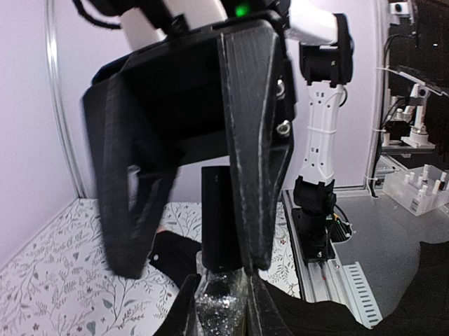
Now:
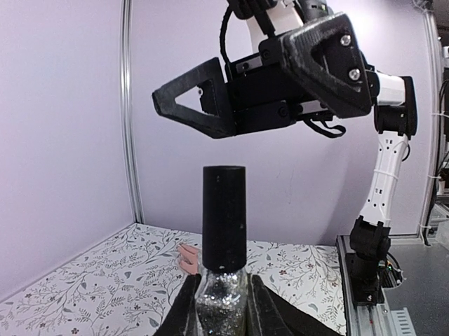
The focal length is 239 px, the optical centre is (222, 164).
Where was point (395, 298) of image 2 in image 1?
[346, 252]
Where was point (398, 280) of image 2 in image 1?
[347, 233]
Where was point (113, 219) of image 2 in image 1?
[55, 198]
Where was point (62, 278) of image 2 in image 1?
[14, 272]
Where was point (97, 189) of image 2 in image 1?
[34, 170]
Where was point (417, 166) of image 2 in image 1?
[361, 119]
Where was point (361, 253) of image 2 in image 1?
[307, 209]
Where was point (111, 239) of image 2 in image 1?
[56, 220]
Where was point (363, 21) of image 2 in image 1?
out of view
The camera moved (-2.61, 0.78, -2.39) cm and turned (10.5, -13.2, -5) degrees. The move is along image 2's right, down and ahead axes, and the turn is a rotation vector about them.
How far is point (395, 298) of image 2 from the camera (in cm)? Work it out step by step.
In image 1: (346, 252)
Lens distortion: too large to triangulate
Depth by eye ≈ 35.3 cm
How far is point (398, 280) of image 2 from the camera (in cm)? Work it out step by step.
In image 1: (347, 233)
Lens distortion: too large to triangulate
Depth by eye ≈ 40.3 cm
